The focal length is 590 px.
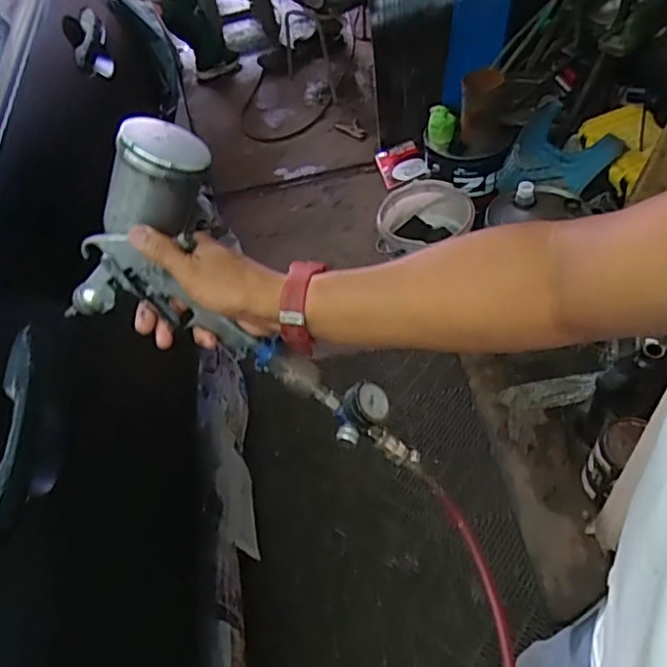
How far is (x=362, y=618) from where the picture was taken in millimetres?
1424

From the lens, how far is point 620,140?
5.943 ft

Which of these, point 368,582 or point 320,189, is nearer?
point 368,582

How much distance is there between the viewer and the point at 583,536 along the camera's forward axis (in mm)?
1456

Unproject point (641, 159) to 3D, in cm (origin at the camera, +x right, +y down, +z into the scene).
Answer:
(89.2, -50.3, 170.3)

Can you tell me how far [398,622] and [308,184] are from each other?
1.736m

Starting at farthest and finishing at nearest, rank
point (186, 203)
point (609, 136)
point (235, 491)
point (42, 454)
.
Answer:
point (609, 136) > point (235, 491) > point (42, 454) > point (186, 203)

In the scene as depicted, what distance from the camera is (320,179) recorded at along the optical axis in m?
2.494

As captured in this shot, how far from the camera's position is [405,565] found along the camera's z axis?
57.97 inches

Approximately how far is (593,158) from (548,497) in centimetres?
105.7

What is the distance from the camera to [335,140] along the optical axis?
265.9cm

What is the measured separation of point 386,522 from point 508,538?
307 millimetres

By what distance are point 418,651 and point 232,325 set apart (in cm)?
117.8

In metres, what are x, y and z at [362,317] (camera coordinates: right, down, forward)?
(0.023, -0.013, 0.473)

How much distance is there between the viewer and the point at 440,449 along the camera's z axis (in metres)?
1.647

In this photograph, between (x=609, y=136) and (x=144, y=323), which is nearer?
(x=144, y=323)

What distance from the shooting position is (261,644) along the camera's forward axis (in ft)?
4.548

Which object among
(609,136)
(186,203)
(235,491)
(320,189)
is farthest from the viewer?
(320,189)

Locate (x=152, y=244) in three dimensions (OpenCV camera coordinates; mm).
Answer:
(-150, -74, 486)

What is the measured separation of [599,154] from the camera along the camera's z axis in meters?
1.824

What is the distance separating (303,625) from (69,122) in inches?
48.01

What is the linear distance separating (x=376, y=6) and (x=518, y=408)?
1.420 m

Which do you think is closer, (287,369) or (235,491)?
(287,369)
